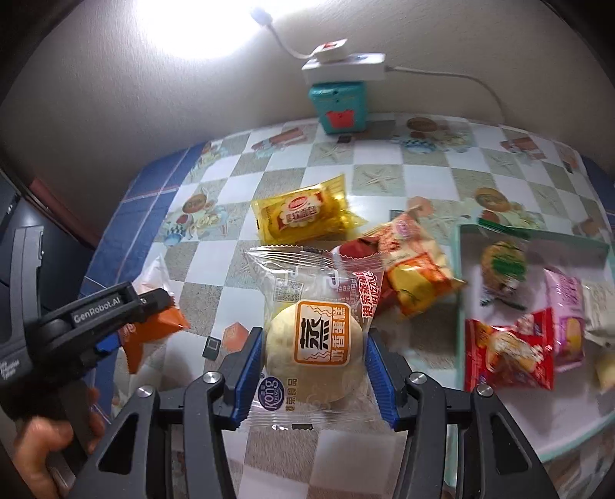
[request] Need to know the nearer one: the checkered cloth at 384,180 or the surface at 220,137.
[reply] checkered cloth at 384,180
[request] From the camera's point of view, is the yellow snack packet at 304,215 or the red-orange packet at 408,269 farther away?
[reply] yellow snack packet
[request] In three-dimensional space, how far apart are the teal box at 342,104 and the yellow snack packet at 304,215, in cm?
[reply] 19.8
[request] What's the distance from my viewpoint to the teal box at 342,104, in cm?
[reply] 27.5
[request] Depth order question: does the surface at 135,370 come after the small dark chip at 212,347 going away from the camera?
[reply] no
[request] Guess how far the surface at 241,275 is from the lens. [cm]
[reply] 26.0
